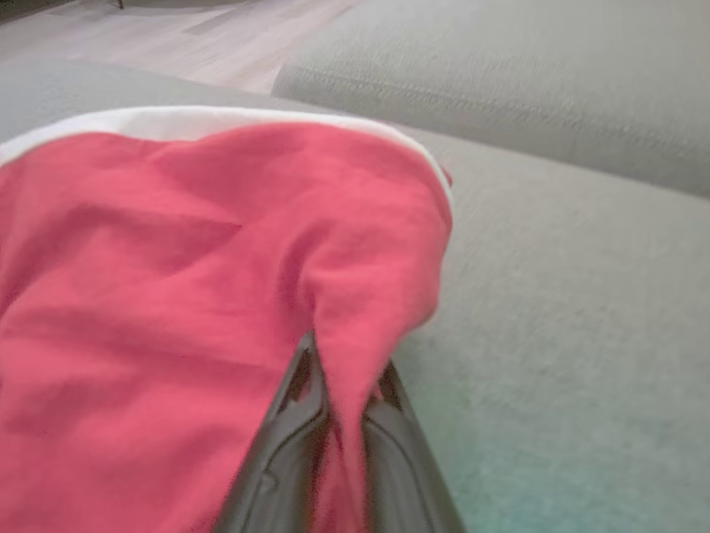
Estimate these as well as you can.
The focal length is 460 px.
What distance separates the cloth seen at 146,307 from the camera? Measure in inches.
The distance from the camera to the cloth seen at 146,307 is 4.1 inches.
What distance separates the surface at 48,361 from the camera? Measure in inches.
The distance from the camera to the surface at 48,361 is 3.8 inches.
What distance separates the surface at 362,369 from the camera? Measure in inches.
The distance from the camera to the surface at 362,369 is 3.1 inches.
